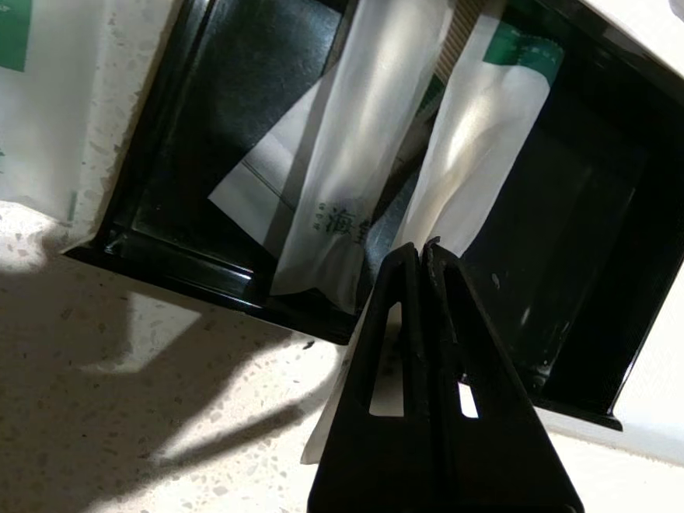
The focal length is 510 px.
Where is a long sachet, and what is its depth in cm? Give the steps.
Pixel: (479, 156)
Edge pixels: (437, 119), (516, 157)
Span in pixels = √((516 - 437)² + (157 - 119)²) = 88 px
Actual span ≈ 2.9 cm
Distance from the camera = focal length × actual span / span in pixels = 510 × 2.9 / 88 = 16.8 cm
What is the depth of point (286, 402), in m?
0.224
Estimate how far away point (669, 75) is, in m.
0.176
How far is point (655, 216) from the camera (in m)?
0.228
